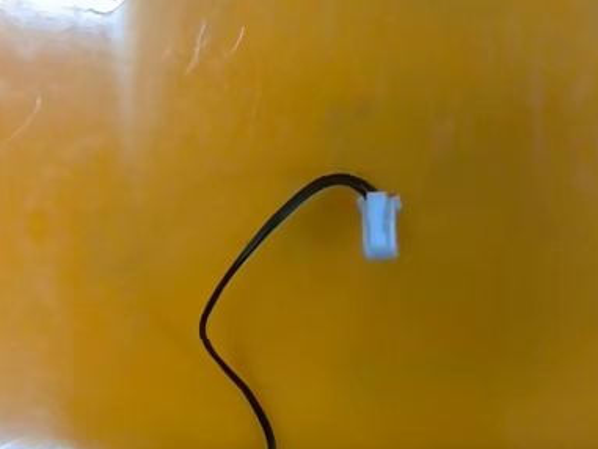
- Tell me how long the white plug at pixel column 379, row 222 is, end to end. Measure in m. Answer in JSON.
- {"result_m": 0.010}
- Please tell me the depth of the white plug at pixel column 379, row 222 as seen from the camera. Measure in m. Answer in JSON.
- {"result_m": 0.089}
